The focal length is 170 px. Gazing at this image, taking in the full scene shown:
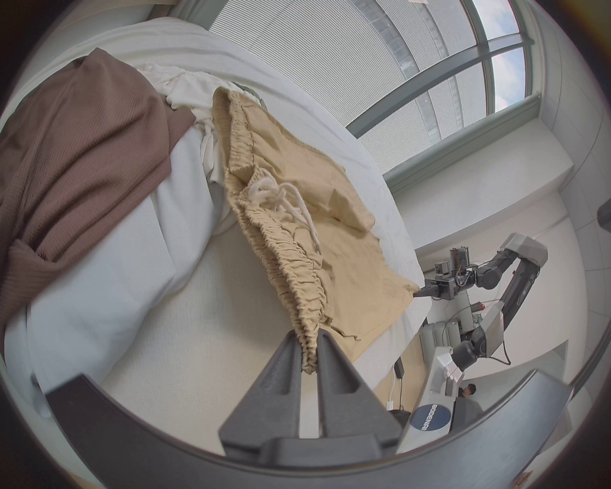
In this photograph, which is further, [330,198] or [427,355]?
[427,355]

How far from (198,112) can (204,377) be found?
29.5 centimetres

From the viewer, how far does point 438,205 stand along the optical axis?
1588 mm

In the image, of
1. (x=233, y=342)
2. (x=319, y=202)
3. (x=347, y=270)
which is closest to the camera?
(x=233, y=342)

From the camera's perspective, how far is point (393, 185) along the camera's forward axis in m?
1.775

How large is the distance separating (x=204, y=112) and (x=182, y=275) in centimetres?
20.4

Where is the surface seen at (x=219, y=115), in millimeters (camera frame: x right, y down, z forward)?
(-108, -164, 161)

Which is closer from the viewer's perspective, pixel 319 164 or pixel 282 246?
pixel 282 246

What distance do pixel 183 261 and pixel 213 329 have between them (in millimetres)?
67

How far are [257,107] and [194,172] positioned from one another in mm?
138

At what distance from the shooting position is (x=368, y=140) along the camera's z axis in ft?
4.384

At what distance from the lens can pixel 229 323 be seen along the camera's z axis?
0.143 metres

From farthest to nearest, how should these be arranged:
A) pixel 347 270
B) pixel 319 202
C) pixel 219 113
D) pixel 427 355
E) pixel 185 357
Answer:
pixel 427 355
pixel 347 270
pixel 319 202
pixel 219 113
pixel 185 357

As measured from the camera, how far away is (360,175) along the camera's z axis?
27.15 inches

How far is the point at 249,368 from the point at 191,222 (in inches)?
6.04

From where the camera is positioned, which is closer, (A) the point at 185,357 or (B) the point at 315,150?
(A) the point at 185,357

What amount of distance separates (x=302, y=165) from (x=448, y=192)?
2119 millimetres

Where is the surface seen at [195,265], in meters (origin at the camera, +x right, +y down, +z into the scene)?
(-0.102, 0.019, 0.136)

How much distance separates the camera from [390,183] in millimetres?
1745

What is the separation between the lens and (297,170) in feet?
0.874

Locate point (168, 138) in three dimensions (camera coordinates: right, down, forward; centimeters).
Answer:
(-14.0, -10.9, 11.9)

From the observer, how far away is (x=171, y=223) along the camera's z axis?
0.394 feet

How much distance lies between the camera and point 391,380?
1.001m
